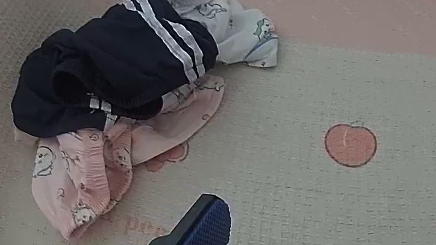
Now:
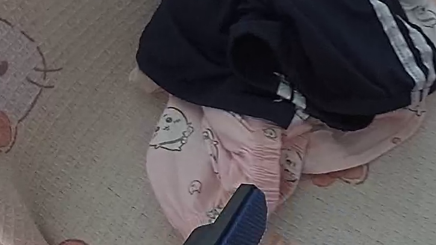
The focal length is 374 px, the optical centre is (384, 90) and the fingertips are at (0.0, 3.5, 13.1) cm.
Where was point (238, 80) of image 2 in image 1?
[70, 108]
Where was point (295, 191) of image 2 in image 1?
[133, 179]
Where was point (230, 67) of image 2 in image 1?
[61, 101]
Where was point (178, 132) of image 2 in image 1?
[47, 161]
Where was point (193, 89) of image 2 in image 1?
[49, 127]
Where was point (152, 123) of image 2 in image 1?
[33, 163]
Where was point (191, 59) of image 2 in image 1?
[42, 106]
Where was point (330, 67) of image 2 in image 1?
[116, 74]
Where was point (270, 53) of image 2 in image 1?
[78, 81]
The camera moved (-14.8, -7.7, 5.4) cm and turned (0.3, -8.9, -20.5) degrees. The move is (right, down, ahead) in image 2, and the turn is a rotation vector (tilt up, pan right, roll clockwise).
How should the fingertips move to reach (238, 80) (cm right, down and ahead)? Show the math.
Same point in image 1: (70, 108)
Lens distortion: too large to triangulate
Depth ≈ 26.2 cm
Right of the camera ≈ -10.8 cm
Down from the camera ≈ -0.8 cm
Offset = (right, down, depth) - fingertips = (-10.8, -0.8, 26.2) - (0.0, 3.5, 13.1) = (-10.8, -4.3, 13.1) cm
Would the fingertips close on that exact spot? no
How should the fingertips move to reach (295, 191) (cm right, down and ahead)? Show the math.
Same point in image 1: (133, 179)
Lens distortion: too large to triangulate
Depth ≈ 30.6 cm
Right of the camera ≈ -7.6 cm
Down from the camera ≈ 8.6 cm
Offset = (right, down, depth) - fingertips = (-7.6, 8.6, 30.6) - (0.0, 3.5, 13.1) = (-7.6, 5.1, 17.5) cm
Would the fingertips close on that exact spot? no
